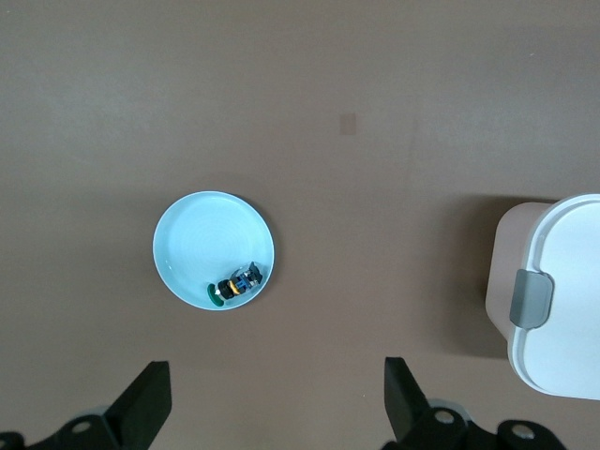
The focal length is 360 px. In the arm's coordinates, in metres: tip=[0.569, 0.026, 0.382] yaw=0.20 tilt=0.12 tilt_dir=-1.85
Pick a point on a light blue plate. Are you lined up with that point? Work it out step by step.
Light blue plate: pixel (209, 233)
Spot straight below the gripper: (311, 219)
Error right in the image ≈ -0.155 m
Error up in the image ≈ -0.022 m
Image right, in the arm's axes = (cos(yaw), sin(yaw)) = (cos(0.20), sin(0.20)) = (0.980, 0.199)
Image up, in the arm's axes = (-sin(yaw), cos(yaw)) = (-0.199, 0.980)
Move = error right · image right + error up · image up = -0.155 · (0.980, 0.199) + (-0.022) · (-0.199, 0.980) = (-0.148, -0.052) m
Goal = tip + move = (0.569, 0.026) + (-0.148, -0.052) = (0.421, -0.026) m
Length of the move = √((-0.148)² + (-0.052)²) = 0.157 m
Lined up (within 0.02 m)? 0.157 ≥ 0.02, so no
